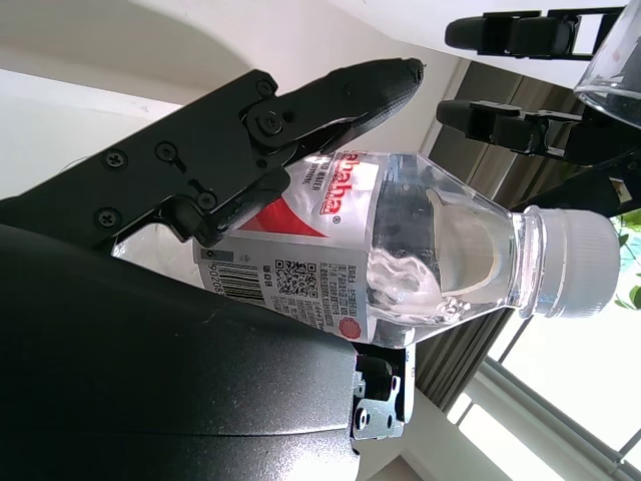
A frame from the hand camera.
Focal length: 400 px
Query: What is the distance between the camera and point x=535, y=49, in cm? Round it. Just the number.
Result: 21
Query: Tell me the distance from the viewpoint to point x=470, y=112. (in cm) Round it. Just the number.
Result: 26
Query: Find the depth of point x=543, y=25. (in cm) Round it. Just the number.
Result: 21
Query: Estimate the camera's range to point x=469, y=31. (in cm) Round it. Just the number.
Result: 24
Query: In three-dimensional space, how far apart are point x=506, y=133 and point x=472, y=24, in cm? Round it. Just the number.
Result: 7
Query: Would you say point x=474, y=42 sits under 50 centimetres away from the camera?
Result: Yes.
